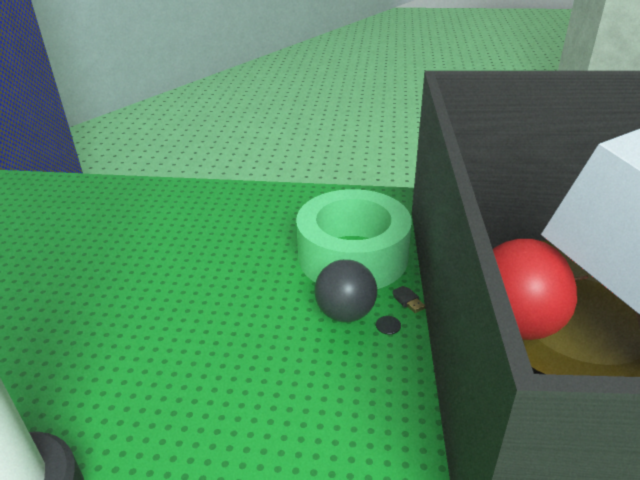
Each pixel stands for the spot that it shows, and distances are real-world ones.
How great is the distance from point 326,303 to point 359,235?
155 millimetres

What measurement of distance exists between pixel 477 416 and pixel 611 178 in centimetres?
19.1

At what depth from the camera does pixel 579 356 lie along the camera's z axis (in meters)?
0.463

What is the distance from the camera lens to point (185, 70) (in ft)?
10.473

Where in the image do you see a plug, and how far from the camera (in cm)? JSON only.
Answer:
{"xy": [408, 299], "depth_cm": 52.3}

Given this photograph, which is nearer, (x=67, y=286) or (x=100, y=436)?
(x=100, y=436)

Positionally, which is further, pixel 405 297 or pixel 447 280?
pixel 405 297

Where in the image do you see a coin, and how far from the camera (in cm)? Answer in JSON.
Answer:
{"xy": [388, 325], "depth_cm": 50.3}

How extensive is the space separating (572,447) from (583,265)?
19.3cm

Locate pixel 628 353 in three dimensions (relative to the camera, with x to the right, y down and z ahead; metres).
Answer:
(0.256, 0.094, 0.464)

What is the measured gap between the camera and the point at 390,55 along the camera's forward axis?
359.0 cm

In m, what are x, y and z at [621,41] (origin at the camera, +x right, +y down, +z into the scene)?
(1.152, -0.758, 2.136)

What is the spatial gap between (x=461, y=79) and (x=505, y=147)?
92 mm

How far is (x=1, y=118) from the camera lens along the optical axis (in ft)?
5.438

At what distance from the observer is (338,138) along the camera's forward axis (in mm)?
2602

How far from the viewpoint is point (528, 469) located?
265 millimetres

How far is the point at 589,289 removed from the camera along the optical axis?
1.741 feet

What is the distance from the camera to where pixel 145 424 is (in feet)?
1.393
